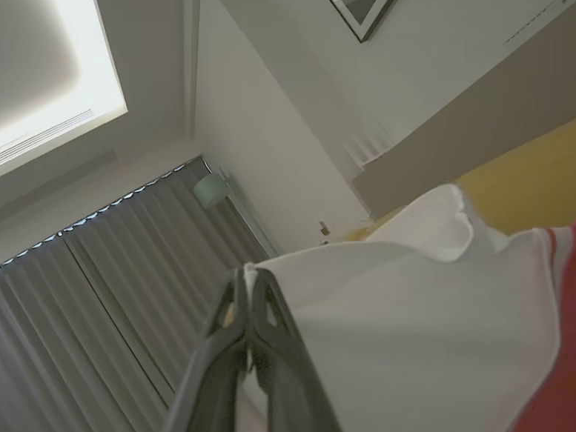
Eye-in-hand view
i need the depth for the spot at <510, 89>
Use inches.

40.6 inches.

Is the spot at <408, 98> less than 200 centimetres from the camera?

Yes.

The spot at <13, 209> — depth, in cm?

284.1 centimetres.

